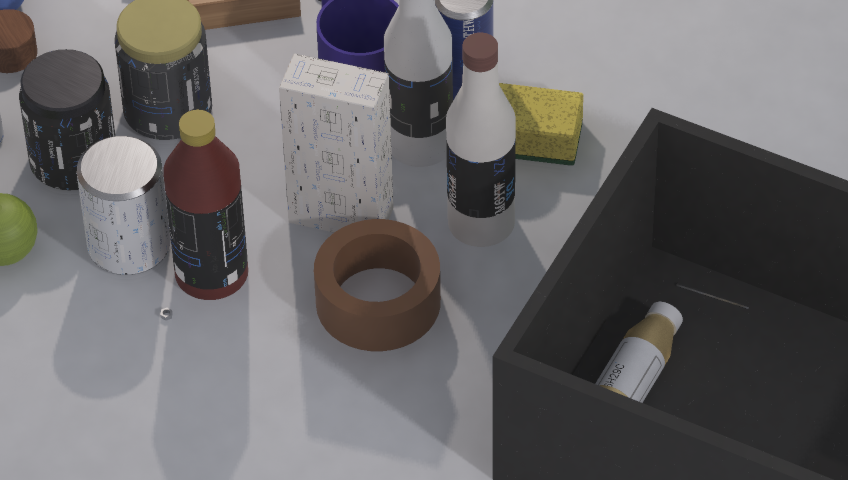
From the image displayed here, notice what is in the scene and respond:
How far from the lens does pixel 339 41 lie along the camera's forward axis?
10.644ft

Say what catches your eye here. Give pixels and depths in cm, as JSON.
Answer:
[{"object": "sponge", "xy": [545, 123], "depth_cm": 317.9}]

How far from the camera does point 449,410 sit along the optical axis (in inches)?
119.19

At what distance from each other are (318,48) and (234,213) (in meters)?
0.225

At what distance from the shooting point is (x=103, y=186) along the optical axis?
304.9cm

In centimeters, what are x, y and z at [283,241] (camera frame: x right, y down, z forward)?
(-12.5, 0.1, 315.0)

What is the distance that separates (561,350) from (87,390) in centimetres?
41.2

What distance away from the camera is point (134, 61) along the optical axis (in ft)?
10.344

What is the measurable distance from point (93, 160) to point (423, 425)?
36.9cm

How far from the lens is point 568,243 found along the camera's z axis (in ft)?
9.589

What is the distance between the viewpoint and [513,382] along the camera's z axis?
9.389 ft

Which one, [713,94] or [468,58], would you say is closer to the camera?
[468,58]

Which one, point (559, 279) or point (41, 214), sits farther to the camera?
point (41, 214)

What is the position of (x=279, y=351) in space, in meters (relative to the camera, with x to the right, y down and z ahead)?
(-0.125, 0.097, 3.071)

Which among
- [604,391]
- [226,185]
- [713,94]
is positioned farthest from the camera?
[713,94]

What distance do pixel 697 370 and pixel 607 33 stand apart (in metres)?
0.404

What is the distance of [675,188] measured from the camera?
306.0cm

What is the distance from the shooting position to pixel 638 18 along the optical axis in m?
3.315
